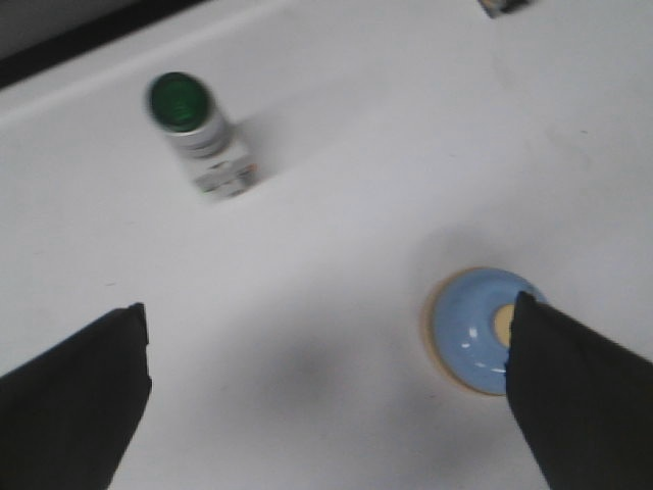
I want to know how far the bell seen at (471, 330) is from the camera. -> 23.0cm
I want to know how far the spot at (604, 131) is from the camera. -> 29.0cm
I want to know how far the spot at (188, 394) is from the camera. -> 25.0cm
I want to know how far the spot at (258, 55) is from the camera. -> 29.7cm
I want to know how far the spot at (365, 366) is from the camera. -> 25.3cm
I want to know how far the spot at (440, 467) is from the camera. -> 24.1cm
